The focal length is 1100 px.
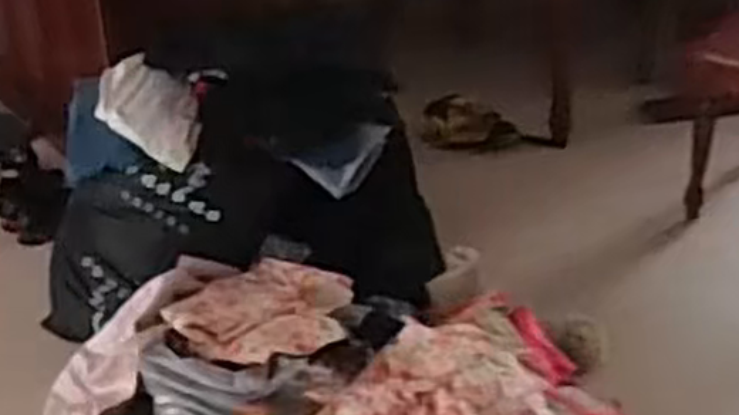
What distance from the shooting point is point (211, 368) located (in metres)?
1.896

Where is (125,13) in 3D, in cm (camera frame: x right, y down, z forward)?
(-60.1, -48.0, 266.5)

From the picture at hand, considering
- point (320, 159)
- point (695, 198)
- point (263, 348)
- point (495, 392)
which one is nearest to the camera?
point (495, 392)

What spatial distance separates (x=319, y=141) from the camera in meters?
2.210

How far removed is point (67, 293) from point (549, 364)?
107.3cm

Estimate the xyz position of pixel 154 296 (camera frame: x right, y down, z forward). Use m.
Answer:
(-0.434, 0.179, 2.187)

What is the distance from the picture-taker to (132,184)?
2.222 metres

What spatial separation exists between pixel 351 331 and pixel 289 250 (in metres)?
0.294

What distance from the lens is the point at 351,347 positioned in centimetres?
200.9

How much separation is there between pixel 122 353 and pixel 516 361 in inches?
29.90

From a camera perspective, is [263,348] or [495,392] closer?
[495,392]

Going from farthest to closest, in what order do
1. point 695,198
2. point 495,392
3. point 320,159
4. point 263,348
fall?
1. point 695,198
2. point 320,159
3. point 263,348
4. point 495,392

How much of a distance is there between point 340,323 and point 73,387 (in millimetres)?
600

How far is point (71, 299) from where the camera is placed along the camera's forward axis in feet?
7.751

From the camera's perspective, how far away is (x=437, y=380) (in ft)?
6.043

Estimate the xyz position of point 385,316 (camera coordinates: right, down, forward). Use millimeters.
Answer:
(28, 197, 2014)

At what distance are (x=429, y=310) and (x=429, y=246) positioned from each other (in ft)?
0.433

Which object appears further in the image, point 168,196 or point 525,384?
point 168,196

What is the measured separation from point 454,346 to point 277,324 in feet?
1.098

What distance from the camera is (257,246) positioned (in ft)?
7.307

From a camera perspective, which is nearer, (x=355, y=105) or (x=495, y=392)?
(x=495, y=392)

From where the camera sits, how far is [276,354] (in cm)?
199.1

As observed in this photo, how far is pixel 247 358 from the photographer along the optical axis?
2002 mm
